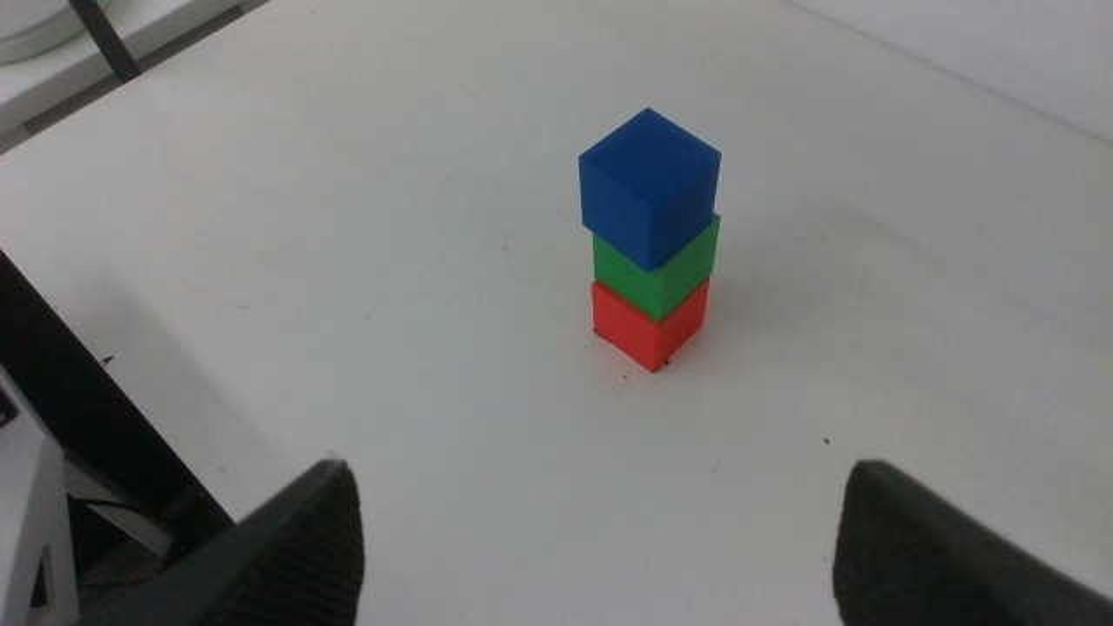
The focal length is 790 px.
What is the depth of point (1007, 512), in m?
0.420
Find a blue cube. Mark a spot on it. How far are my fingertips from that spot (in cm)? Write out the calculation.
Where the fingertips would meet: pixel (600, 520), depth ≈ 11.9 cm
Blue cube: pixel (651, 166), depth ≈ 37.4 cm
Forward = object depth - fingertip depth = 37.4 - 11.9 = 25.5 cm
Right of the fingertips ≈ 3.8 cm
Down from the fingertips ≈ -10.1 cm
Total distance = sqrt(forward^2 + right^2 + down^2) = sqrt(25.5^2 + 3.8^2 + (-10.1)^2) = 27.7 cm
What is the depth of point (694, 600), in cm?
40.5
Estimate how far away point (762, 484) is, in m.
0.437
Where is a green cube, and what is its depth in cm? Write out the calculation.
Position in the image: (654, 289)
Edges: (601, 283), (711, 264)
Span in pixels = sqrt((711 - 601)^2 + (283 - 264)^2) = 112 px
Actual span ≈ 6.2 cm
Distance from the camera = focal length * actual span / span in pixels = 790 * 6.2 / 112 = 43.7 cm
